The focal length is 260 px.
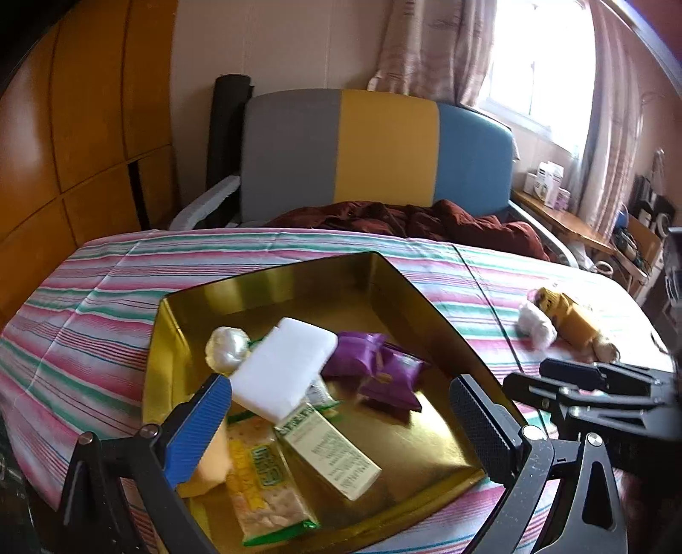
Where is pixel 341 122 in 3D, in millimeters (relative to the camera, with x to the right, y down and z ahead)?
(9, -641, 803)

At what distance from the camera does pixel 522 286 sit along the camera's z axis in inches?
15.82

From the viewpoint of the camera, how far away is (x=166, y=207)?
3.449 ft

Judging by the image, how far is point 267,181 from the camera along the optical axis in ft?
2.967

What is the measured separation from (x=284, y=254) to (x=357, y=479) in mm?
350

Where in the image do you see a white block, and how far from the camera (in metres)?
[283, 366], 0.203 metres

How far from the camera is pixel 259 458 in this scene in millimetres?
155

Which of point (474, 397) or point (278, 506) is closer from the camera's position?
point (474, 397)

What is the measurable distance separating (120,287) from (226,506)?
0.393 metres

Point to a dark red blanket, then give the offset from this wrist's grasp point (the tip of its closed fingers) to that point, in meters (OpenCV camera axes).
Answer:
(408, 222), offset (0.229, -0.283, 0.679)

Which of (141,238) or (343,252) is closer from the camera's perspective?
(343,252)

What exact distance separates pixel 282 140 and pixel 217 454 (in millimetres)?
990

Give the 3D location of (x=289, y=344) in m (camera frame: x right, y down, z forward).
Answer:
(-0.043, 0.040, 0.222)

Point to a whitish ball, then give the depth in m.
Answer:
[225, 347], 0.218 m

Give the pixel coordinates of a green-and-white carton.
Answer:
(328, 451)

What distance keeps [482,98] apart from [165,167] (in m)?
1.633

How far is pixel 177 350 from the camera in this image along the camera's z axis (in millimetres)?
254

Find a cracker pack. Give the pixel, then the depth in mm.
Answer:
(260, 486), 138 mm

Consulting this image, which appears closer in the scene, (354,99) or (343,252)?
(343,252)

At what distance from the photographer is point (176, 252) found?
0.418 meters

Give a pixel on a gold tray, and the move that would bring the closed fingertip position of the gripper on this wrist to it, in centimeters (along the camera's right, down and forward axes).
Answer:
(298, 281), offset (-4.9, -5.6, 18.6)

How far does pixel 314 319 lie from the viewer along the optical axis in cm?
30.3

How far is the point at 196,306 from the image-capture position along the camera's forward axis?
0.903ft
